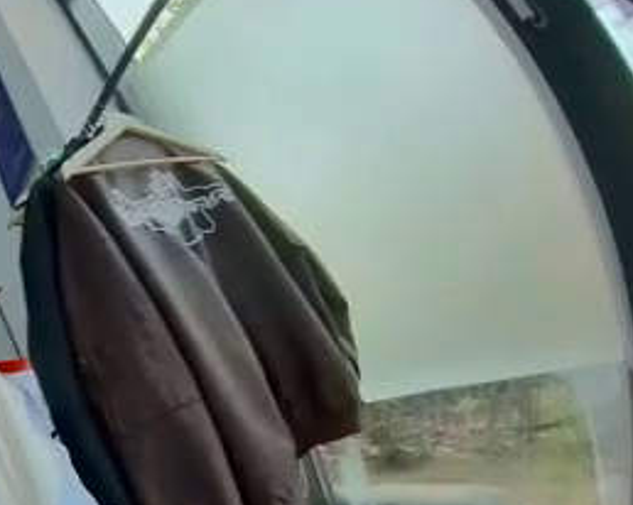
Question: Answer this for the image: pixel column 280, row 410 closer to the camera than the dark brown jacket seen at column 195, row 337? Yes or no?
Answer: No

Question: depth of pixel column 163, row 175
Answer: Approx. 73.1 centimeters

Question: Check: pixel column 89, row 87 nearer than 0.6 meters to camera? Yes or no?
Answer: No

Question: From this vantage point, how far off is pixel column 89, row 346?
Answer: Approx. 44.8 centimeters

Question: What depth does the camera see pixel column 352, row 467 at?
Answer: Approx. 112.4 centimeters

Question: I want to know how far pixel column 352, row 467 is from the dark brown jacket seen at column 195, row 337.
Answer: Approx. 88.8 centimeters

